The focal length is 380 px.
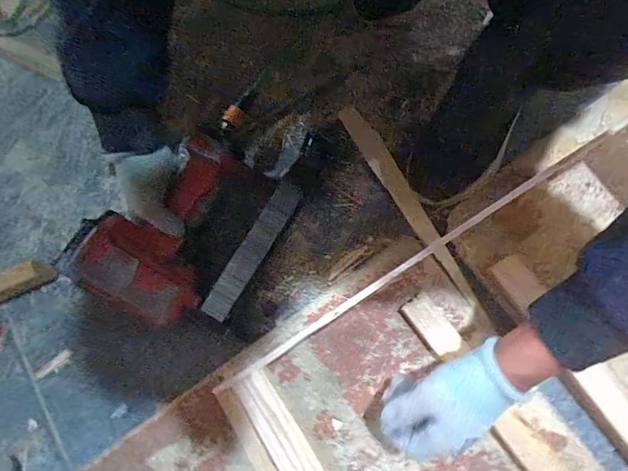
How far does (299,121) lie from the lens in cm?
56.0

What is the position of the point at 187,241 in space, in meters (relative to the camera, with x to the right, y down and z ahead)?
(-0.160, 0.007, 0.482)

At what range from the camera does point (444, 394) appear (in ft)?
1.074

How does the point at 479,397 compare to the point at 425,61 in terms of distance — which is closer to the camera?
the point at 479,397

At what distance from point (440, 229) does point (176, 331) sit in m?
0.361

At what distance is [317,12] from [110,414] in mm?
630

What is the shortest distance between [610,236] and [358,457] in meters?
0.343

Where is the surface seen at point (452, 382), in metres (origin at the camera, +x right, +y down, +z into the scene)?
(0.118, 0.125, 0.326)

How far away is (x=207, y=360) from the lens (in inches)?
18.74

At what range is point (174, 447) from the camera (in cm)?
45.6

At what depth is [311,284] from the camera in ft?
1.655

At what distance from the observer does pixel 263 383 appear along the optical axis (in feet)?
1.344

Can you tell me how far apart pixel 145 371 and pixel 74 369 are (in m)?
0.106

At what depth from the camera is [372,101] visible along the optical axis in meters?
0.560

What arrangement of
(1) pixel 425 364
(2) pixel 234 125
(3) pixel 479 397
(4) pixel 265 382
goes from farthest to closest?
1. (2) pixel 234 125
2. (1) pixel 425 364
3. (4) pixel 265 382
4. (3) pixel 479 397

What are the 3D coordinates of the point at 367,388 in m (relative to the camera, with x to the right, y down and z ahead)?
(0.064, 0.183, 0.456)

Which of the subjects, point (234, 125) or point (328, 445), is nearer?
point (328, 445)

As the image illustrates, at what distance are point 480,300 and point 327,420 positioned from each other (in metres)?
0.236

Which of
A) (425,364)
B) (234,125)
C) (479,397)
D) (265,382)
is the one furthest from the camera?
(234,125)

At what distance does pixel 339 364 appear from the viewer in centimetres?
46.5

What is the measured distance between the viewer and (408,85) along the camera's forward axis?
55.0cm

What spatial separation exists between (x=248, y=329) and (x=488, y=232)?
1.097 feet

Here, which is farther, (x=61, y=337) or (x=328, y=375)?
(x=61, y=337)
